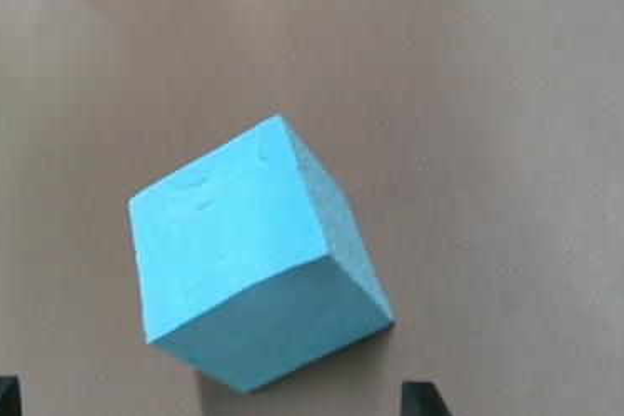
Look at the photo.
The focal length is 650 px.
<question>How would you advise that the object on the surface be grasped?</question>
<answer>It should be gripped gently across two opposite side faces.</answer>
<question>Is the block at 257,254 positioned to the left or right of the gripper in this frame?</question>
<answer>right</answer>
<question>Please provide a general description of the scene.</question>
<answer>A single light blue cube rests on a plain brown surface. Two dark tips, which appear to belong to the gripper, are visible along the bottom edge of the image.</answer>
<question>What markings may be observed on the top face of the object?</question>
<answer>The top face bears several small, shallow dents or curved nicks.</answer>
